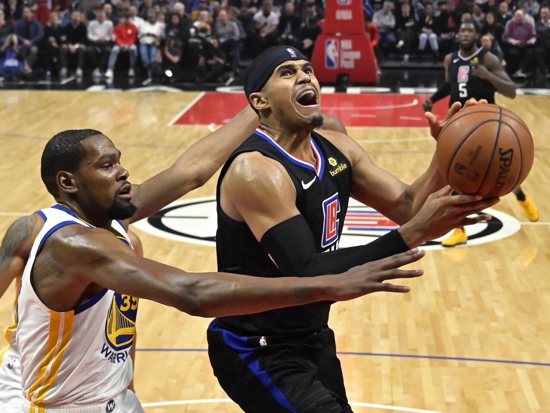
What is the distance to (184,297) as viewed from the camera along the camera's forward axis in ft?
9.37

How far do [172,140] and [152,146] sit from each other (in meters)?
0.46

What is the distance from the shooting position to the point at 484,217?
330cm

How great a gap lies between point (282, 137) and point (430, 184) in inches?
27.5

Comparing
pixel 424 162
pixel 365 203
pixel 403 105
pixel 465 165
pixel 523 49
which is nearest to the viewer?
pixel 465 165

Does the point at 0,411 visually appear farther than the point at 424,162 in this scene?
No

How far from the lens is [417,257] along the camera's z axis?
2773 mm

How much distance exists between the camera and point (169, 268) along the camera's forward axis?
2.96m

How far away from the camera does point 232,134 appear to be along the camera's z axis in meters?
4.57

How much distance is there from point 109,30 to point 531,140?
1770 cm

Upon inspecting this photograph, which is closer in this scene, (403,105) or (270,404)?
(270,404)

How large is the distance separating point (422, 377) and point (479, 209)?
278cm

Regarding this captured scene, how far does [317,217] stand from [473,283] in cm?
415

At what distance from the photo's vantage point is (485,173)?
133 inches

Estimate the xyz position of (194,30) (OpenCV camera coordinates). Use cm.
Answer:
(-183, -397, 1949)

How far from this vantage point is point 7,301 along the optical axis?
23.4ft

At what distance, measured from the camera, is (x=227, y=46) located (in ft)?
65.3

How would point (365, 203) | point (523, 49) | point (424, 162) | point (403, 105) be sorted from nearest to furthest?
point (365, 203) < point (424, 162) < point (403, 105) < point (523, 49)

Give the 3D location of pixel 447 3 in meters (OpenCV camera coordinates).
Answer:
(4.00, -4.70, 20.06)

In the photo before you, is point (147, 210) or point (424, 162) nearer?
point (147, 210)

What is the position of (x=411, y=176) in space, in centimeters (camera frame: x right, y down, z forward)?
(172, -38, 1093)

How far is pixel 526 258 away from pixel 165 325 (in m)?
3.58

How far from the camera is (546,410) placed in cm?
530
